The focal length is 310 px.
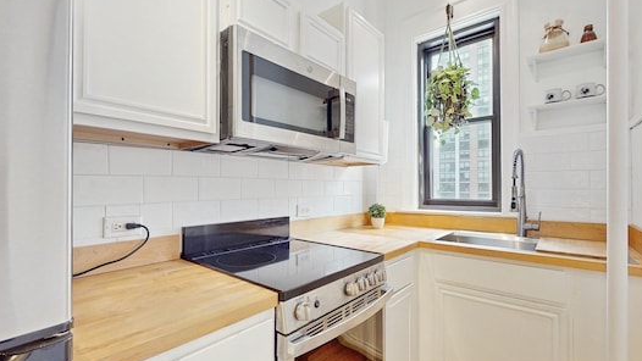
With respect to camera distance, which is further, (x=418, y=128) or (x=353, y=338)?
(x=418, y=128)

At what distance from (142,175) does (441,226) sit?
1.90 m

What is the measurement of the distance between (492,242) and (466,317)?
2.01 feet

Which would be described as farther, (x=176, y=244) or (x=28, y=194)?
(x=176, y=244)

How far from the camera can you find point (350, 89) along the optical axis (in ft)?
5.51

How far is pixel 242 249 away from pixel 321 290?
0.62 m

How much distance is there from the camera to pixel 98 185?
113cm

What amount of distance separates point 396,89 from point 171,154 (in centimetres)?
188

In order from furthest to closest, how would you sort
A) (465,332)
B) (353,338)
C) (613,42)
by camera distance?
1. (465,332)
2. (353,338)
3. (613,42)

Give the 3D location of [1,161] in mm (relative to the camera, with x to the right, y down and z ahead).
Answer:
(-410, -24, 408)

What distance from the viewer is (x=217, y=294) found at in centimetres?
91

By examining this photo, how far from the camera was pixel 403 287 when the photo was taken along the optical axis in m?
1.61

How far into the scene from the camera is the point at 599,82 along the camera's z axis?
1.73 metres

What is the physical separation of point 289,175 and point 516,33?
1.75 metres

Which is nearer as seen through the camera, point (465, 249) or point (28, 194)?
point (28, 194)

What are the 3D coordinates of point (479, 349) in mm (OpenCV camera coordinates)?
(807, 862, 1543)

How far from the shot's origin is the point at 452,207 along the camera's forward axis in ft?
7.63

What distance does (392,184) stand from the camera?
2.51 meters

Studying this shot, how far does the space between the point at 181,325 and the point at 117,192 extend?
0.70 metres

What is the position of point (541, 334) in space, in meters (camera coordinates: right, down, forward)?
(1.01, 0.71, 1.38)

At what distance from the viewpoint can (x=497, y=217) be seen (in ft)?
6.63

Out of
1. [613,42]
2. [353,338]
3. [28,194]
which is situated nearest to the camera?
[28,194]

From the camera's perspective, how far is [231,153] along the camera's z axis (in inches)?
58.0
